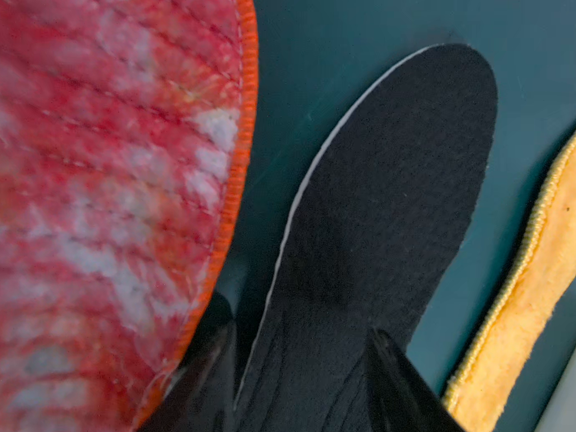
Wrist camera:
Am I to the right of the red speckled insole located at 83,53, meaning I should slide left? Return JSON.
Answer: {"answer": true}
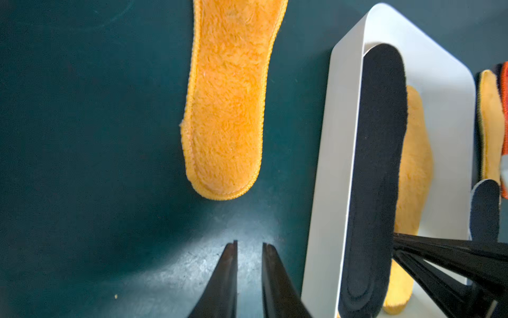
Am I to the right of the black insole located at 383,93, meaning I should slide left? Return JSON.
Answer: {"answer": false}
